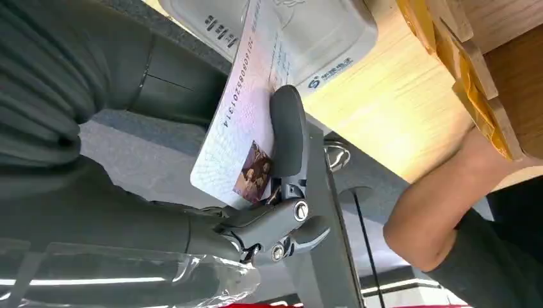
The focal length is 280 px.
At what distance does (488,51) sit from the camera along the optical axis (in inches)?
5.25

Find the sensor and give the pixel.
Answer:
(308, 38)
